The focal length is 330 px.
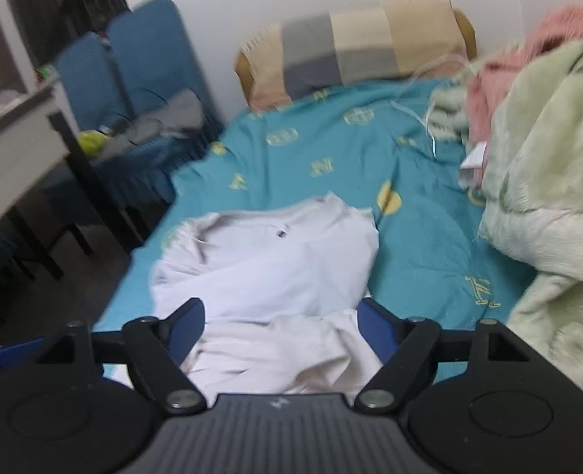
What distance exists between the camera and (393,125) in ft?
2.114

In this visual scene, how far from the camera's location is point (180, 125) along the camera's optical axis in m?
1.038

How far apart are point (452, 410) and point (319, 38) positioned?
1.019 m

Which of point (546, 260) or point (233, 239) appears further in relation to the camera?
point (233, 239)

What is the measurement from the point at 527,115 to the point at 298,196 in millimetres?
371

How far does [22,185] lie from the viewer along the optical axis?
592mm

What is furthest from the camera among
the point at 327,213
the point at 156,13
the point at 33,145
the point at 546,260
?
the point at 156,13

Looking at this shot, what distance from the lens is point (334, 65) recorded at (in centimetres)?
83.6

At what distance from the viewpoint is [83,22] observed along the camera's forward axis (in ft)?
3.851

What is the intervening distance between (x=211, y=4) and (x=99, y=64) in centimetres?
56.0

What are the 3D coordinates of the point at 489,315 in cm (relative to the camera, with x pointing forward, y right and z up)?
(31.0, 21.8, -8.7)

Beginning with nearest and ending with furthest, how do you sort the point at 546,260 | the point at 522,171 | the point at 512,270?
1. the point at 546,260
2. the point at 522,171
3. the point at 512,270

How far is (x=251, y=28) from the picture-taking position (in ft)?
3.475

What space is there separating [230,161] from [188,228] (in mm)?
273

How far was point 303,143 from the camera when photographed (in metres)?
0.687

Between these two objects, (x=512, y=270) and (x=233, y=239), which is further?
(x=233, y=239)

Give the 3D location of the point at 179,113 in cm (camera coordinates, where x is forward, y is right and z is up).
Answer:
(111.4, -41.3, 45.8)

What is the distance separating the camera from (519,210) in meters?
0.241

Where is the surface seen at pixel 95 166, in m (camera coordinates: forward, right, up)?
(1.027, -0.708, 0.252)

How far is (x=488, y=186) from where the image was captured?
32.3cm

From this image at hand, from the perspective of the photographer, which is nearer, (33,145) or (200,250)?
(200,250)

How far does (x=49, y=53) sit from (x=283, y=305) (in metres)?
1.976

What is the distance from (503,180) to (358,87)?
2.043 feet
